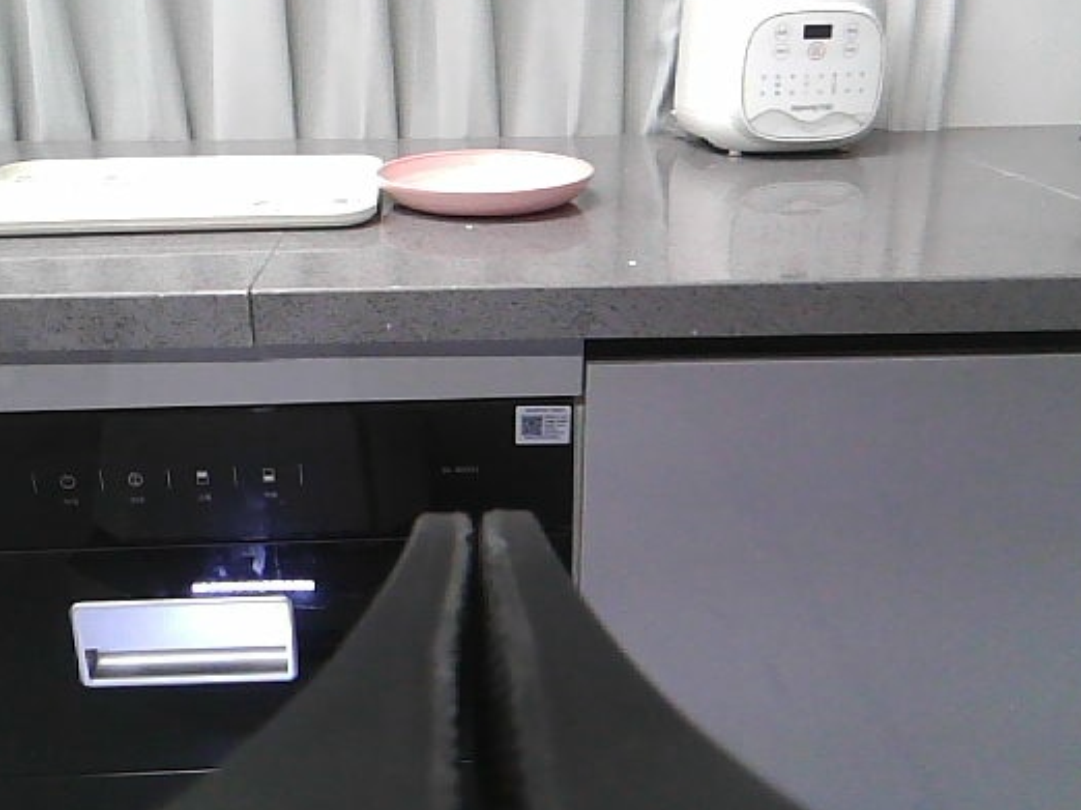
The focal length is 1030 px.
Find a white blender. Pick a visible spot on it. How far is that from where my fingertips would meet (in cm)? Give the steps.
Where the fingertips would meet: at (479, 588), depth ≈ 12.0 cm
White blender: at (779, 65), depth ≈ 106.8 cm
Forward = object depth - fingertip depth = 106.8 - 12.0 = 94.8 cm
Right of the fingertips ≈ 31.1 cm
Down from the fingertips ≈ -30.7 cm
Total distance = √(forward² + right² + down²) = √(94.8² + 31.1² + (-30.7)²) = 104.4 cm
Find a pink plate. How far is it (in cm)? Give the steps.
Pixel: (452, 183)
Edge pixels: (382, 183), (587, 183)
Apparent size = 587 - 382 = 205 px
Real size ≈ 18.3 cm
Distance from the camera = focal length × real size / apparent size = 1030 × 18.3 / 205 = 91.9 cm
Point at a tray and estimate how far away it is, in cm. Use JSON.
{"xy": [15, 210], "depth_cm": 89.1}
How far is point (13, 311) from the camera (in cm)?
68.3
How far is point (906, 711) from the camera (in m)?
0.841
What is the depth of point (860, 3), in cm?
107.5
